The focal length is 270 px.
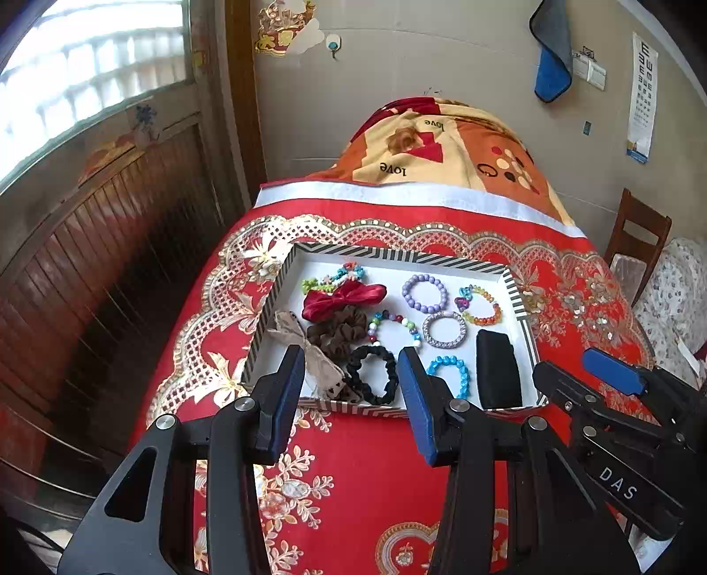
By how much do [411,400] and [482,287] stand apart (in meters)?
0.349

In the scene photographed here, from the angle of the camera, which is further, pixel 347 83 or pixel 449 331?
pixel 347 83

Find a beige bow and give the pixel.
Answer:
(309, 348)

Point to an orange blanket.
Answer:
(442,146)

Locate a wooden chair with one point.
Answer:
[648,214]

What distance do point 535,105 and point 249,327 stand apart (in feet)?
2.939

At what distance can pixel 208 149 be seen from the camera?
0.519m

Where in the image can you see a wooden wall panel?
[89, 248]

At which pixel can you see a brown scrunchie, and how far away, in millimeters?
(338, 332), 308 millimeters

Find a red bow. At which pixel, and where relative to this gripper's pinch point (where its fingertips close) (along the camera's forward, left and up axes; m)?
(343,300), offset (0.201, 0.008, 0.022)

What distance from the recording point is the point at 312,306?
0.326m

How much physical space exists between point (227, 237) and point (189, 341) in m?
0.210

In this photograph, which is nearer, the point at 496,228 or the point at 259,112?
the point at 496,228

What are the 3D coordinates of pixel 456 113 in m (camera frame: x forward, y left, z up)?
(0.563, -0.277, 0.458)

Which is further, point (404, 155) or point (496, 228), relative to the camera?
point (404, 155)

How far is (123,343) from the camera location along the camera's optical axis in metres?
0.329

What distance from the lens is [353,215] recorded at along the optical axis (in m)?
0.444

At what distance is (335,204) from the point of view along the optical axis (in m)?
0.451

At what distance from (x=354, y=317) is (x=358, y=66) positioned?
0.641 m

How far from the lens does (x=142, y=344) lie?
0.380 metres

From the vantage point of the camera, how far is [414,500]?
197mm

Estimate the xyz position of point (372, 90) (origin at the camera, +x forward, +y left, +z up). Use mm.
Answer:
(577, -60, 522)

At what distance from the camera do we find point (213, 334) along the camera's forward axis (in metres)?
0.324
